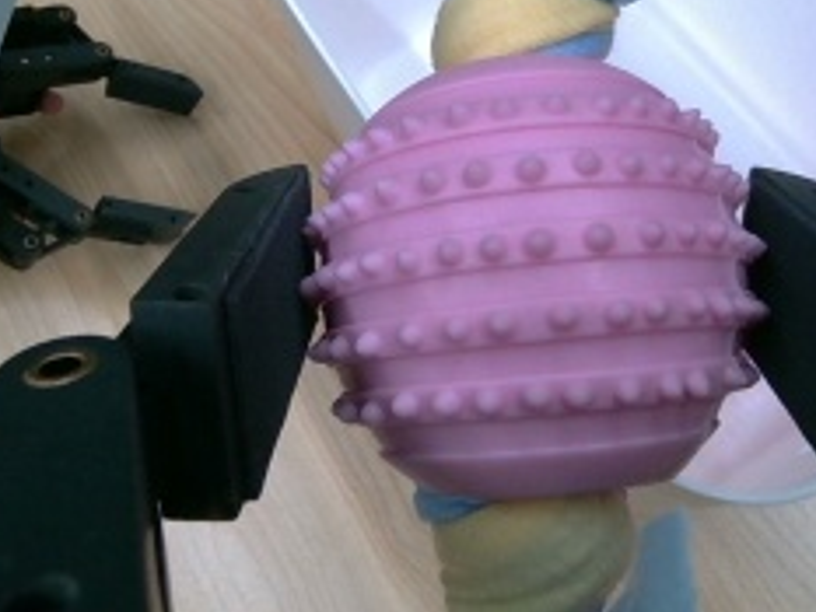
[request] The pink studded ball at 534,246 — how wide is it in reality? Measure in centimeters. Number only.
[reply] 5.1
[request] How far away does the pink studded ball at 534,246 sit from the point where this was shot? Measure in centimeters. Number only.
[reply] 7.6
